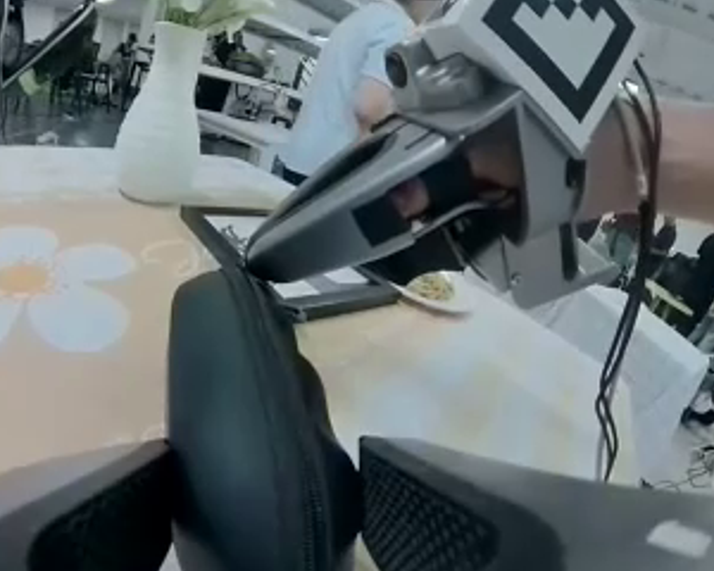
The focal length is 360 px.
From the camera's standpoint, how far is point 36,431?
0.111 metres

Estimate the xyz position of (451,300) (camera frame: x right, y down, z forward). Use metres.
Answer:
(0.105, 0.017, 0.409)

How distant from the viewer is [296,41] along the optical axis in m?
2.445

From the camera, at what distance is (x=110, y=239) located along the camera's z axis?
26.5cm

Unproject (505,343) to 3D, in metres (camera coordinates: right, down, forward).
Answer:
(0.158, 0.061, 0.381)

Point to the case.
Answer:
(258,441)

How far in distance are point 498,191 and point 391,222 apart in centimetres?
4.7

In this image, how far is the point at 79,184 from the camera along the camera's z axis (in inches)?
13.20

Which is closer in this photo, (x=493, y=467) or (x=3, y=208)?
(x=493, y=467)

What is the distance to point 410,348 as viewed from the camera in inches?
11.92

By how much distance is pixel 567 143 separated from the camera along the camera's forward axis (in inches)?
4.61

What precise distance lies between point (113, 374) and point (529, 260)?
0.704 feet

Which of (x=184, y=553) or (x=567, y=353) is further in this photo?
(x=567, y=353)

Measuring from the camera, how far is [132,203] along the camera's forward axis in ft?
1.127

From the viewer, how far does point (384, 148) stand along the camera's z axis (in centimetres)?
15.4

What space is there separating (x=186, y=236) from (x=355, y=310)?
180 mm

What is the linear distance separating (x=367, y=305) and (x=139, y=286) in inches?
7.74

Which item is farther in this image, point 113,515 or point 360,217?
point 360,217
